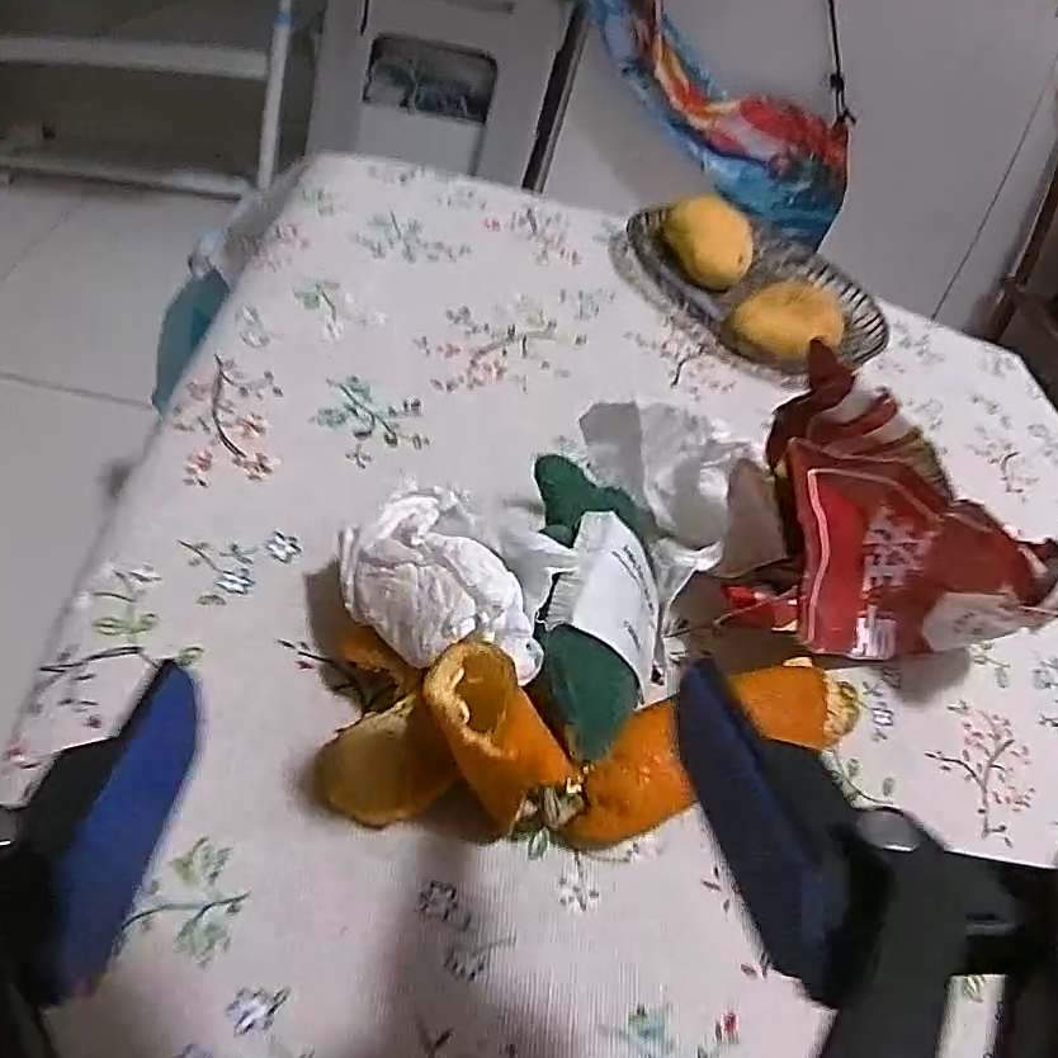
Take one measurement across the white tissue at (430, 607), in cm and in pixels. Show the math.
True span ≈ 3.1 cm
Opposite edges: (384, 640), (501, 559)
Span in pixels = sqrt((501 - 384)^2 + (640 - 559)^2) = 142 px
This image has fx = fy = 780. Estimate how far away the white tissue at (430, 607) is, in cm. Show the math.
Distance = focal length * true span / span in pixels = 780 * 3.1 / 142 = 17.0 cm
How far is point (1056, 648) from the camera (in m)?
0.241
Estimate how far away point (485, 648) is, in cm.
12.8
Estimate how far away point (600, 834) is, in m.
0.159
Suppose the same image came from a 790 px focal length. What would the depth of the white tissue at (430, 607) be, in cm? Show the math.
Distance = focal length * true span / span in pixels = 790 * 3.1 / 142 = 17.2 cm
